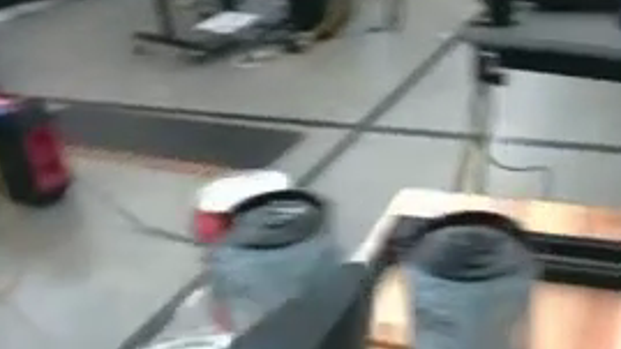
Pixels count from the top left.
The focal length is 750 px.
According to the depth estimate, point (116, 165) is 3.27 metres from the camera.
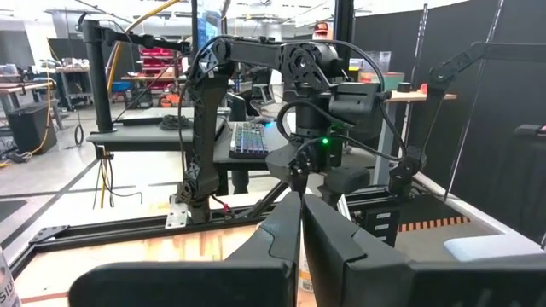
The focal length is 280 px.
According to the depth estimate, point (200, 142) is 0.62 metres from the camera.
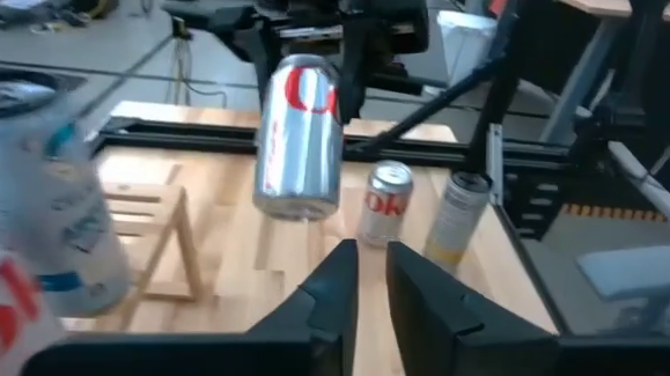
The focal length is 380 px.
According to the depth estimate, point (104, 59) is 2.94 metres from the camera.
